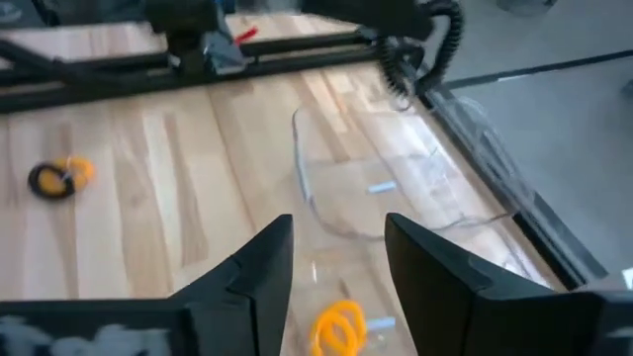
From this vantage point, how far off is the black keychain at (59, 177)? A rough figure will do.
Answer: 15 inches
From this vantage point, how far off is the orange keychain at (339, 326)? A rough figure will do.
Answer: 13 inches
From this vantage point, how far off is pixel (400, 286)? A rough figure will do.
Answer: 4 inches
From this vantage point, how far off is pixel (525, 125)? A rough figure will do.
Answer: 78 inches
